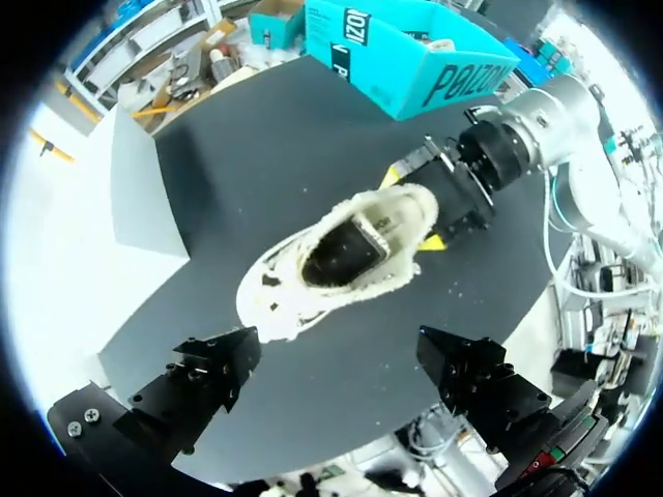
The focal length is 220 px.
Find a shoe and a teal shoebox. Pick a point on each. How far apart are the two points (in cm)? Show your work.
Shoe: pixel (353, 258), depth: about 20.1 cm
Teal shoebox: pixel (408, 72), depth: about 20.6 cm
Difference in the image plane: about 25.9 cm
Depth difference = 20.6 - 20.1 = 0.5 cm
Straight-line distance = sqrt(difference in the image plane^2 + depth difference^2) = sqrt(25.9^2 + 0.5^2) = 25.9 cm
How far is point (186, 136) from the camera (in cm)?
28.5
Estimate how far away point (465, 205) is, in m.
0.295
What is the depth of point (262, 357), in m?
0.251
